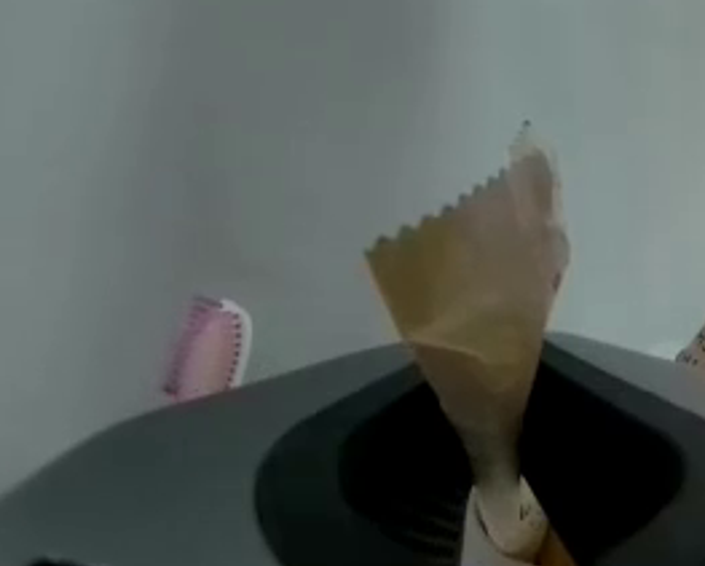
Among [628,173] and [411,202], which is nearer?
[411,202]

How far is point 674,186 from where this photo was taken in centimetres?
46.9

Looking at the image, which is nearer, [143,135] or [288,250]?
[143,135]

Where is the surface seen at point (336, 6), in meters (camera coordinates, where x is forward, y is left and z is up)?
(0.280, 0.027, 0.212)

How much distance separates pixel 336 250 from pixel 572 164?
274 millimetres

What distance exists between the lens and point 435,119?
1.087ft

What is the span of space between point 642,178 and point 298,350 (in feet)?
1.529

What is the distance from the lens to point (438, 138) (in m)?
0.338

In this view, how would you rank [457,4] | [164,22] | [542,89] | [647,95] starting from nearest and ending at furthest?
1. [164,22]
2. [457,4]
3. [542,89]
4. [647,95]

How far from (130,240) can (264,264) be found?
0.317ft

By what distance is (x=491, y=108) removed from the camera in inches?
13.51

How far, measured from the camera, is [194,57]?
26.9 cm

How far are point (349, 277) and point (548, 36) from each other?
0.321 meters

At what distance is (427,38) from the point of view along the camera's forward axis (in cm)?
30.6

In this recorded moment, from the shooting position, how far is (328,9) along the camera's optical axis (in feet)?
0.916

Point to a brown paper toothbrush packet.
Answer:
[478, 280]

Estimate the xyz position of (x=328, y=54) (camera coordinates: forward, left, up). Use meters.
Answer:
(0.291, 0.028, 0.172)

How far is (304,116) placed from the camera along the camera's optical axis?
0.303m
